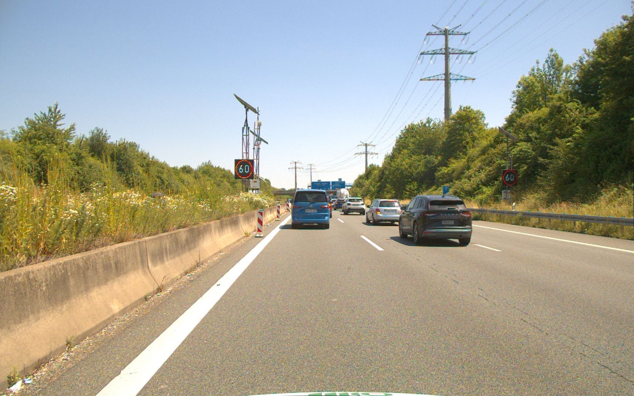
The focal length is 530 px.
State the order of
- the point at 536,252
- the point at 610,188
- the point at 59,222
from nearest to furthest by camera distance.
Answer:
1. the point at 59,222
2. the point at 536,252
3. the point at 610,188

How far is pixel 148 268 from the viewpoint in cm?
843

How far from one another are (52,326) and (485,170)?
169ft

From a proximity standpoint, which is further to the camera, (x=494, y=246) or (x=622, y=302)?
(x=494, y=246)

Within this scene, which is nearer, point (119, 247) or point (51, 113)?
point (119, 247)

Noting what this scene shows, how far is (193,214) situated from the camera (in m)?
13.5

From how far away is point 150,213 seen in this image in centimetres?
1019

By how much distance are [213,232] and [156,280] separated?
596cm

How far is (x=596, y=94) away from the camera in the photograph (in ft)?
139

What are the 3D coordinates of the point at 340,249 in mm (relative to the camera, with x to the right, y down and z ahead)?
(532, 1551, 15743)

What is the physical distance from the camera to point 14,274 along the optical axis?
4.81 m

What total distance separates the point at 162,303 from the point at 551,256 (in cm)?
1058

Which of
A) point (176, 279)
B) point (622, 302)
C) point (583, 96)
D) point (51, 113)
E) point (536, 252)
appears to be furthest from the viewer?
point (51, 113)

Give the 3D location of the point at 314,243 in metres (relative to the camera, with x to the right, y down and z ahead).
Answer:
(-0.24, 1.55, 17.76)

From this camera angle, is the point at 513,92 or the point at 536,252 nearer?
the point at 536,252

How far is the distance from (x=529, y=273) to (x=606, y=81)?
34577 millimetres

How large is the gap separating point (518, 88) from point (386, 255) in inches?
1859

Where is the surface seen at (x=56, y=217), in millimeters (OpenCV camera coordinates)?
(-3094, 250, 6218)

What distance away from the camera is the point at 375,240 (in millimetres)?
19358

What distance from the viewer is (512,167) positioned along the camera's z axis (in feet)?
148

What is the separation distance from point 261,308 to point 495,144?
51.7 metres

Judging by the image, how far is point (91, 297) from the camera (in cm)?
616

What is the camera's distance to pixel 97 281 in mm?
6384
